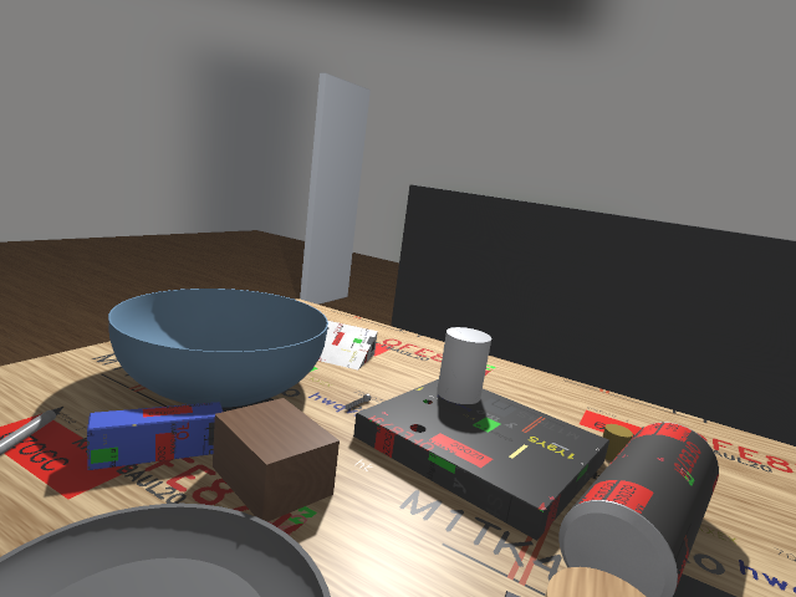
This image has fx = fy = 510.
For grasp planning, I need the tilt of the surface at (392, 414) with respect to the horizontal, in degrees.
0
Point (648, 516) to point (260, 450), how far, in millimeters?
191
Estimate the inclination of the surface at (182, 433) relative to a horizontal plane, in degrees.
90
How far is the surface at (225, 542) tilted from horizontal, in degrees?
28
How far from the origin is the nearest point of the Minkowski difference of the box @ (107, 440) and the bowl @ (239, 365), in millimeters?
12
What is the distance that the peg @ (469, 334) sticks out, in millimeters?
51
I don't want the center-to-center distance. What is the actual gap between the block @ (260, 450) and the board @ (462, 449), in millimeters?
51
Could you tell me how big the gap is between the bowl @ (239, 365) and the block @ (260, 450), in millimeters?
30
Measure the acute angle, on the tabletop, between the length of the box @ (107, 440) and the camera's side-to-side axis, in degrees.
27
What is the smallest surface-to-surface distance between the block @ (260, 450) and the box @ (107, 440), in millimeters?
10
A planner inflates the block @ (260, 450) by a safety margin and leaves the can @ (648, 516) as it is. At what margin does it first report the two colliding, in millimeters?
124
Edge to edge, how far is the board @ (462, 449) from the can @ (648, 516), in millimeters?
15
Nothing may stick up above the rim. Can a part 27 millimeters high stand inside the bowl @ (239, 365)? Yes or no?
yes
